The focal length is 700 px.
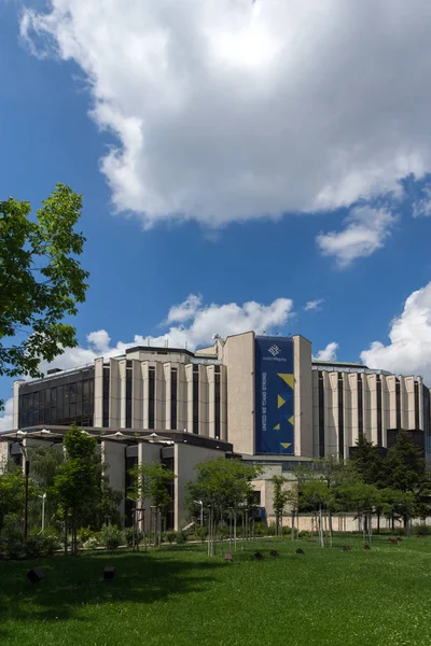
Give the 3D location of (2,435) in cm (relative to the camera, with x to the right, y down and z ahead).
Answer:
(-2015, 1066, 6588)

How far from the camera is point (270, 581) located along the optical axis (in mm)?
19641

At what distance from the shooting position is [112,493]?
52562mm

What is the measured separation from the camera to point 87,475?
3209 cm

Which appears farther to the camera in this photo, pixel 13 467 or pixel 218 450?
pixel 218 450

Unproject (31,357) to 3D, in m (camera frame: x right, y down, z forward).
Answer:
(-5.80, 1.11, 21.95)

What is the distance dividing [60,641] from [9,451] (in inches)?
2000

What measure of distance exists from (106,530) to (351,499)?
746 inches

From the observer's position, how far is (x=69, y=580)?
63.7 feet

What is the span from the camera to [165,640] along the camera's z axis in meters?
12.5

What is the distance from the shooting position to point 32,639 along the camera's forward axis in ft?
41.0

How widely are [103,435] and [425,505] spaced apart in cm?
3129

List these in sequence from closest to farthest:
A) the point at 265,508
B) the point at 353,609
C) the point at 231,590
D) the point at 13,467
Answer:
the point at 353,609 → the point at 231,590 → the point at 13,467 → the point at 265,508

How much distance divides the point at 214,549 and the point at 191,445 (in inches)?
1310

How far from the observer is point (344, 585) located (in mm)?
19141

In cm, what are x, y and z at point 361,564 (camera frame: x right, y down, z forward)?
(521, 863, 2483)

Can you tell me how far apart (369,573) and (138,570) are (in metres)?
7.30

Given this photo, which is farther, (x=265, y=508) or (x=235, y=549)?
(x=265, y=508)

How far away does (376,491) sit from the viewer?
55.3 metres

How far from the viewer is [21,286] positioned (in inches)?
802

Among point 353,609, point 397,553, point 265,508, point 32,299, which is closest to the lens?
point 353,609

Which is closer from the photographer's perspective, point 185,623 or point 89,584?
point 185,623

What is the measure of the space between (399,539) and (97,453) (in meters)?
22.4
